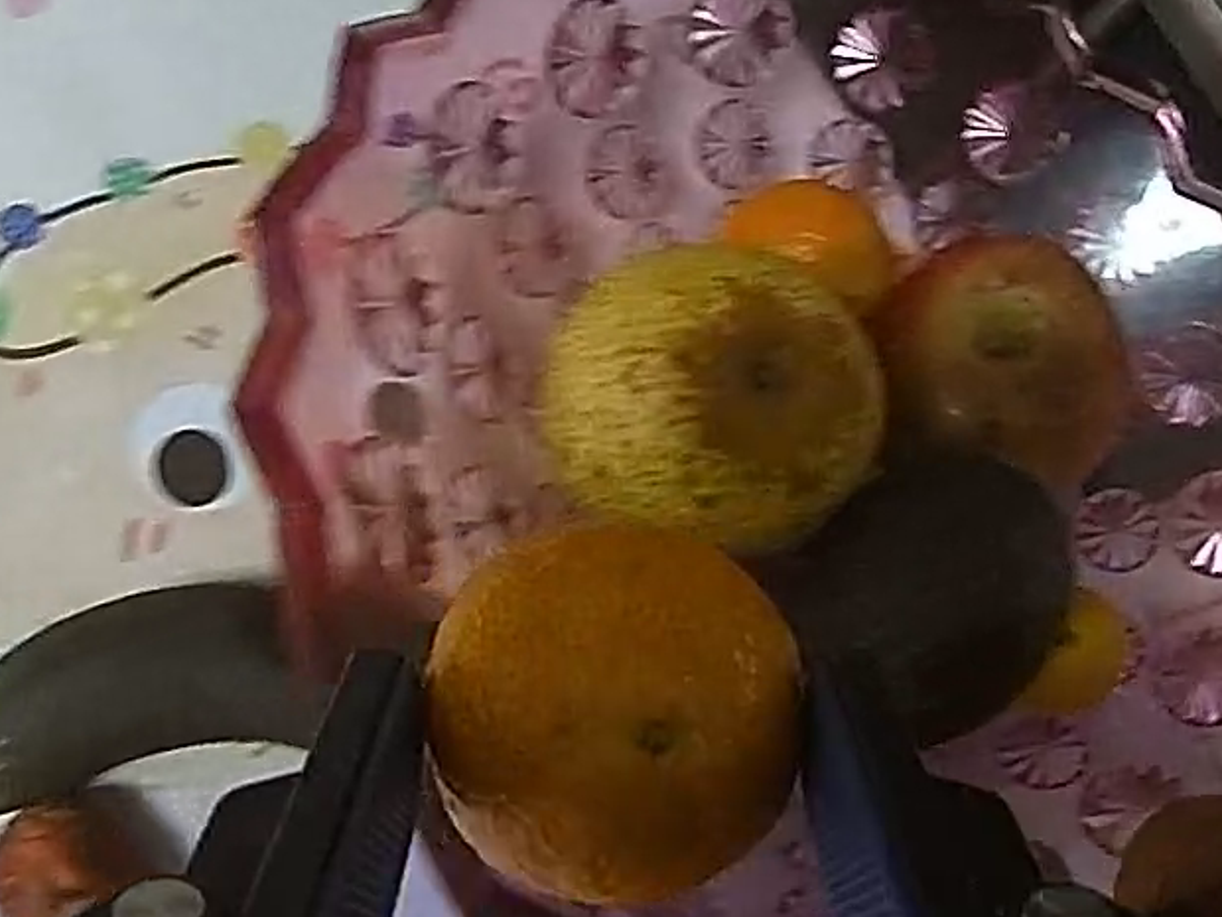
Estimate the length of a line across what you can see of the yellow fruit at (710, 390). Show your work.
Real size ≈ 7.0 cm
Edges: (550, 349), (882, 435)
Size in pixels = √((882 − 550)² + (435 − 349)²) = 343 px
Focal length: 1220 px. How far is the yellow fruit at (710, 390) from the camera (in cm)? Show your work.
Distance from the camera = focal length × real size / size in pixels = 1220 × 7.0 / 343 = 24.9 cm
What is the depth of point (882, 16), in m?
0.308
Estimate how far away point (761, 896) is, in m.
0.214
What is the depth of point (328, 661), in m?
0.183
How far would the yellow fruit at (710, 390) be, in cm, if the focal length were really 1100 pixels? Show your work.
Distance from the camera = focal length × real size / size in pixels = 1100 × 7.0 / 343 = 22.4 cm
